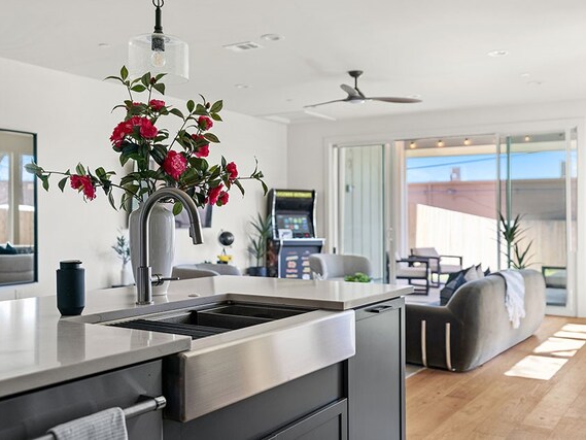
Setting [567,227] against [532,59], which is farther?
[567,227]

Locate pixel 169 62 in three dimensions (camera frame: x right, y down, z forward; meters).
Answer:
(-0.64, -0.82, 3.26)

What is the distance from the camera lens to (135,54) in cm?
325

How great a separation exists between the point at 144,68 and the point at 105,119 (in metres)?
3.47

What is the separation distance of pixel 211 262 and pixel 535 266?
13.4ft

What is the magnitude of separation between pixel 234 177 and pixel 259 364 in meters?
0.84

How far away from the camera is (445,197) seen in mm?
12063

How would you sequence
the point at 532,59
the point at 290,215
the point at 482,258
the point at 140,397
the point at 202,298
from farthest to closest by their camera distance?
the point at 482,258 > the point at 290,215 > the point at 532,59 > the point at 202,298 > the point at 140,397

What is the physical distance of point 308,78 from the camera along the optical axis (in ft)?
21.2

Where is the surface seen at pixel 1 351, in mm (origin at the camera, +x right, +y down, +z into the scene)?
(-605, 274, 1306)

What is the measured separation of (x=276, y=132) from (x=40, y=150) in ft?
13.7

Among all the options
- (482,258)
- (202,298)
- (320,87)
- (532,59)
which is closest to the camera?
(202,298)

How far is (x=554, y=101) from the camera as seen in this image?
25.3 ft

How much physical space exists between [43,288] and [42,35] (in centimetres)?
233

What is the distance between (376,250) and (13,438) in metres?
8.13

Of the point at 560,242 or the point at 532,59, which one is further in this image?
the point at 560,242

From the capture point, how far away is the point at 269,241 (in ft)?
28.6

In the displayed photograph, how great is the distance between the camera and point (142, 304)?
206 cm

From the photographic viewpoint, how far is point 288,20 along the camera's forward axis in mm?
4500

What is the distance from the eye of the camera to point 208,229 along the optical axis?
794cm

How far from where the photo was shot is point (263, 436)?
1738 mm

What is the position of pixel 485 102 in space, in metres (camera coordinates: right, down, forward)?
(2.40, -1.46, 7.83)

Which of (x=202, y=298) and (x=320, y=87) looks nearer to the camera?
(x=202, y=298)
